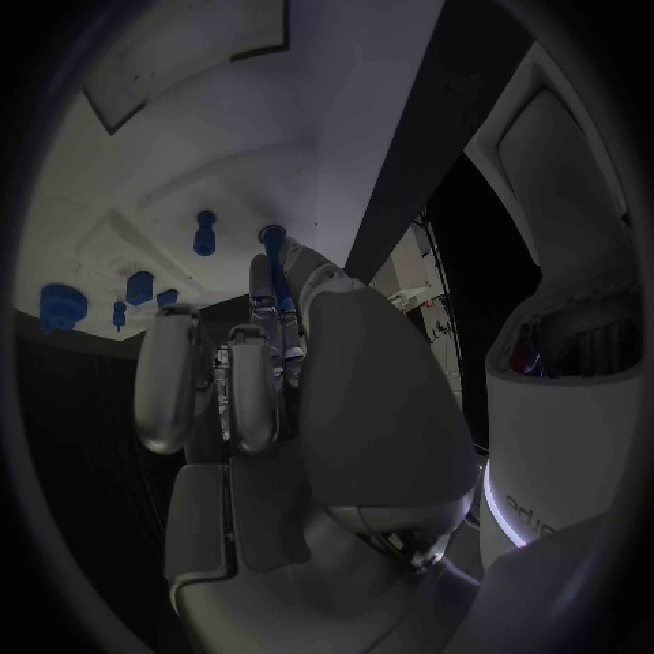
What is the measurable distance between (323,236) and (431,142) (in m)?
0.113

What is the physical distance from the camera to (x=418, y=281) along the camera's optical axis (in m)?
1.514

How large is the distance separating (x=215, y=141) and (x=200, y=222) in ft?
0.136

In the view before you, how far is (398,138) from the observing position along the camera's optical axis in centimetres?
8.7

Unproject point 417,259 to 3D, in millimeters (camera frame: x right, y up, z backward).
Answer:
(902, 509, -1564)

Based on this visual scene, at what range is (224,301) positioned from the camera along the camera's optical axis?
22.6cm

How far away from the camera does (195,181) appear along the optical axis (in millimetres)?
71

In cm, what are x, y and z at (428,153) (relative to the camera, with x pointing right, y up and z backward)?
(8.0, 10.4, -10.1)

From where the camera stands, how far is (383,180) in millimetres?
120

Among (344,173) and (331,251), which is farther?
(331,251)

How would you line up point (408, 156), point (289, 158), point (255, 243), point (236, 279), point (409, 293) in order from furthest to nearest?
point (409, 293) > point (236, 279) > point (255, 243) > point (408, 156) > point (289, 158)

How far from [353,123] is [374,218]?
9.5 centimetres

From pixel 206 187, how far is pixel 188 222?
2.7cm

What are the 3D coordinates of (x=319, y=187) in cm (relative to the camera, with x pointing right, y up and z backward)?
(-0.2, 7.6, -11.2)

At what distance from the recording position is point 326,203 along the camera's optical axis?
0.420ft

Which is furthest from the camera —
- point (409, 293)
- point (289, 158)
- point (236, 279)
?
point (409, 293)

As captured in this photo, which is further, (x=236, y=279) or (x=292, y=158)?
(x=236, y=279)

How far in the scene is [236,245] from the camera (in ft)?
0.428

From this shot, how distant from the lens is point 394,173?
11.5cm

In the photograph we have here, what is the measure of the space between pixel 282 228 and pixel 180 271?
0.096 meters

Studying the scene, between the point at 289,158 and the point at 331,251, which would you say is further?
the point at 331,251

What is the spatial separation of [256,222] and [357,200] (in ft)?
0.264

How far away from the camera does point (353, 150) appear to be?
3.59 inches
